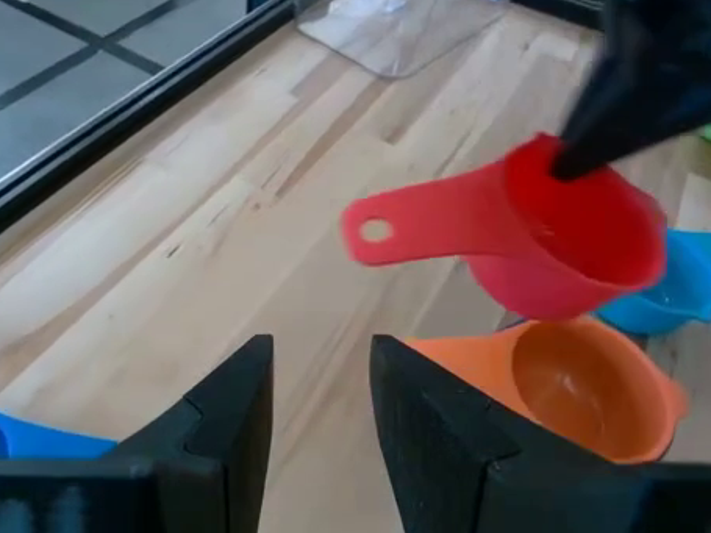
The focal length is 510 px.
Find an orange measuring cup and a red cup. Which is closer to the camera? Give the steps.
Orange measuring cup: at (566, 371), depth: about 28.5 cm
Red cup: at (594, 249), depth: about 22.7 cm
Depths: 22.7 < 28.5
Answer: red cup
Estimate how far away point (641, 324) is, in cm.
31.7
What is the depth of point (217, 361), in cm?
30.6
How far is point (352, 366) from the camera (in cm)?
30.9
